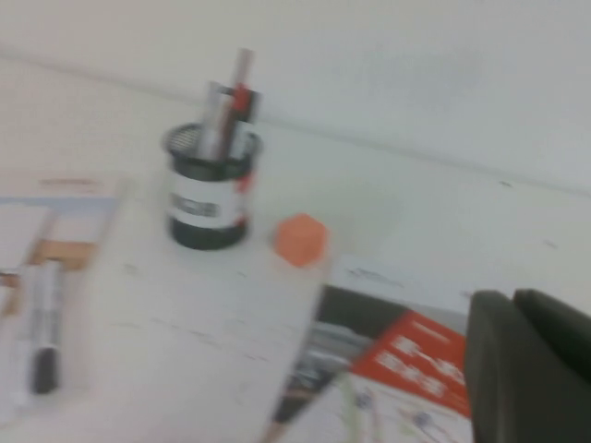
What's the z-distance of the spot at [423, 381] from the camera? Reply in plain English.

In this image, the depth of the spot at [423, 381] is roughly 16 in.

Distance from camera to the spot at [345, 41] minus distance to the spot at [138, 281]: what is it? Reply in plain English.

Along the optical axis, the spot at [345, 41] lies beyond the spot at [138, 281] by 10 in.

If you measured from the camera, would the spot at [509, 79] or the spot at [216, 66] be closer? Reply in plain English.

When the spot at [509, 79] and the spot at [216, 66] are compared by distance to the camera, the closer is the spot at [509, 79].

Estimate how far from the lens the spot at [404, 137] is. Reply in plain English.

The spot at [404, 137] appears at a camera distance of 31 in.

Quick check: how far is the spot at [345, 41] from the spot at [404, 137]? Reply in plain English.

The actual distance between the spot at [345, 41] and the spot at [404, 137] is close to 6 in.

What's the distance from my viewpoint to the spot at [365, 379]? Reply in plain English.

The z-distance from the camera to the spot at [365, 379] is 16 in.

